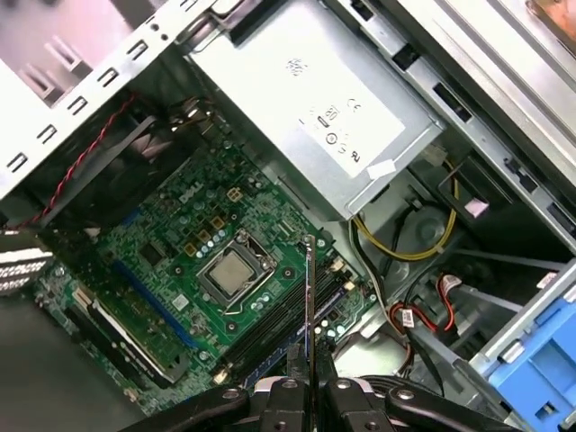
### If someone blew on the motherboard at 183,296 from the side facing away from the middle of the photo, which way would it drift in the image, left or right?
Right.

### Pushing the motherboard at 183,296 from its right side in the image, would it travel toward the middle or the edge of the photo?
The edge.

